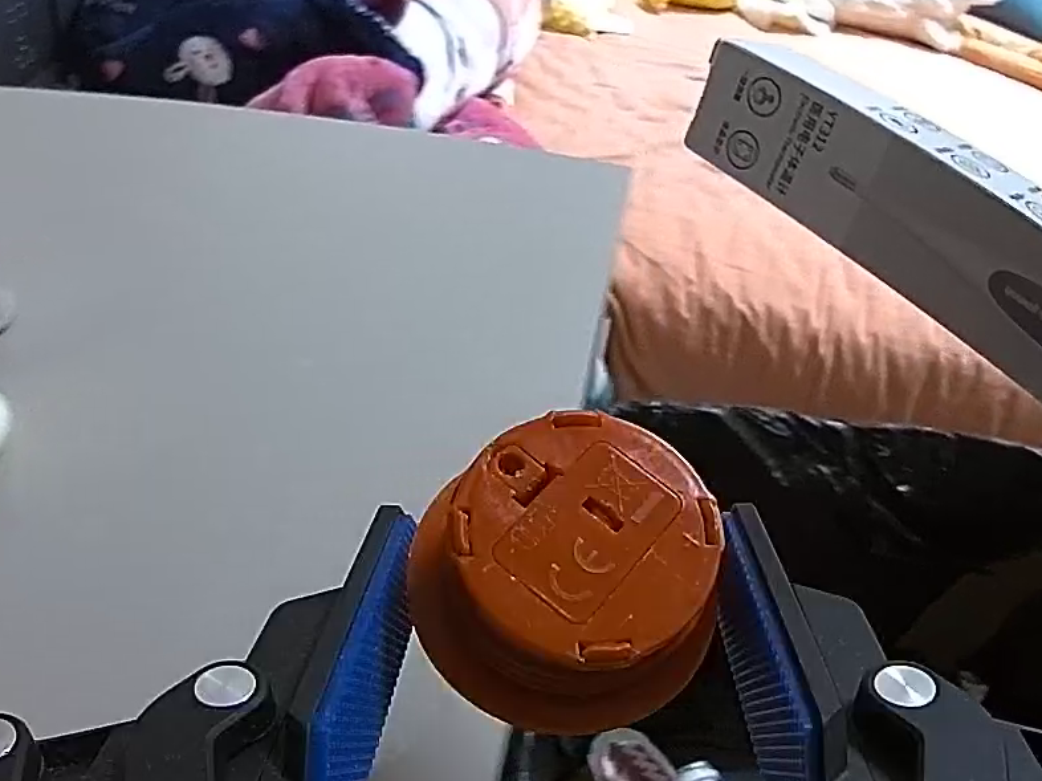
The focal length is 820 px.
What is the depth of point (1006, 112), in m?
1.236
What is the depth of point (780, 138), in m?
0.153
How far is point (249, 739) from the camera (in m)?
0.070
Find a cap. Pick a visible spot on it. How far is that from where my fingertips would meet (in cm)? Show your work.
Where the fingertips would meet: pixel (570, 564), depth ≈ 13.1 cm
Cap: pixel (569, 558), depth ≈ 9.6 cm
Forward = object depth − fingertip depth = 9.6 − 13.1 = -3.5 cm
Right of the fingertips ≈ 0.0 cm
Down from the fingertips ≈ -1.0 cm
Total distance = √(forward² + right² + down²) = √((-3.5)² + 0.0² + (-1.0)²) = 3.6 cm
